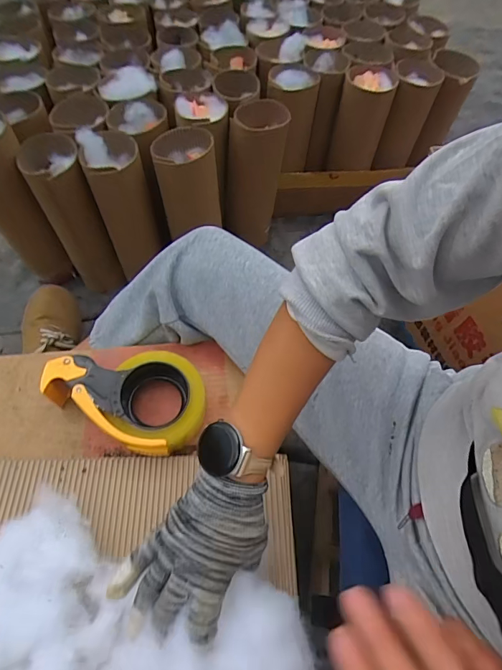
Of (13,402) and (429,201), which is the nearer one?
(429,201)

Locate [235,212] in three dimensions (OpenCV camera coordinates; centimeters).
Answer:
(-3.6, -28.3, 94.0)

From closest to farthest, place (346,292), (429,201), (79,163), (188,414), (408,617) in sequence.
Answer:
(408,617), (429,201), (346,292), (188,414), (79,163)

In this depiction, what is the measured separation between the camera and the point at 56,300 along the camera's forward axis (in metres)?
0.692

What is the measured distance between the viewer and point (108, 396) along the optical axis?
0.438 metres

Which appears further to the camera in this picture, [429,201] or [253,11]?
[253,11]

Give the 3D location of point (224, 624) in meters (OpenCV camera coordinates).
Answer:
(-0.020, 0.217, 0.305)

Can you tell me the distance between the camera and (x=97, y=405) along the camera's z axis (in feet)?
1.414

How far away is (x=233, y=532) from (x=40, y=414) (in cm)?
29.0

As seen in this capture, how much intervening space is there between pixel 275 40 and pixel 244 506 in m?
0.830

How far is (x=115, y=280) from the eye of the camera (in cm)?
78.7

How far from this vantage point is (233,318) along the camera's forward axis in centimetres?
46.9

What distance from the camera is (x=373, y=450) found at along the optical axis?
1.379 ft

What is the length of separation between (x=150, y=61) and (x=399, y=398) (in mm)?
668

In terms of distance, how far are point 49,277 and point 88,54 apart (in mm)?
392

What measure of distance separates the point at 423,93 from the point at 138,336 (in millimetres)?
725

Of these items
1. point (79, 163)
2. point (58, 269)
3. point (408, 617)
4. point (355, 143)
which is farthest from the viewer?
point (355, 143)

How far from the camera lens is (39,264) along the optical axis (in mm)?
744

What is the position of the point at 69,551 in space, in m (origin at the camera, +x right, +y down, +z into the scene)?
(-0.160, 0.191, 0.359)

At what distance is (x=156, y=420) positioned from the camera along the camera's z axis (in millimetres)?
498

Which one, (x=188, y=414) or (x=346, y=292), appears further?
(x=188, y=414)

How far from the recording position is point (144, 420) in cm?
49.4

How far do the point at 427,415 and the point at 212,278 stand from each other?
26.9 centimetres
